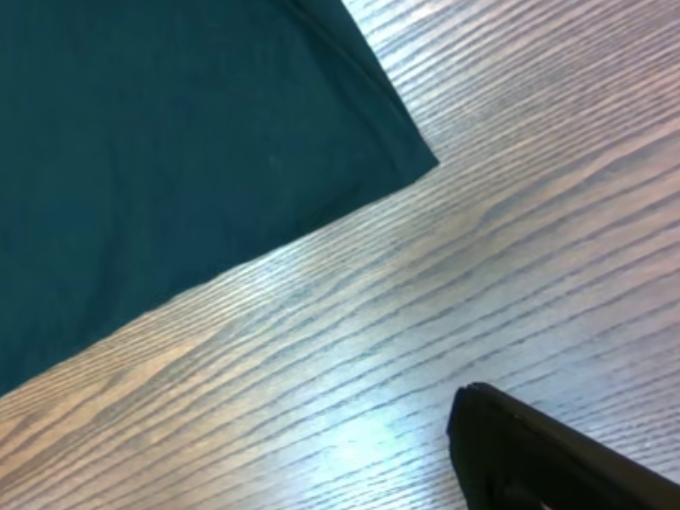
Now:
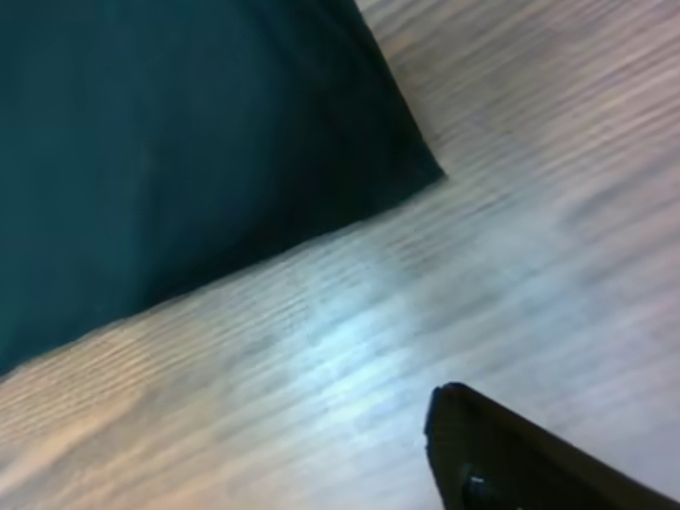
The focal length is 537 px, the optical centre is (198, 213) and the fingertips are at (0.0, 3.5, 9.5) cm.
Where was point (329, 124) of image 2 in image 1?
[366, 130]
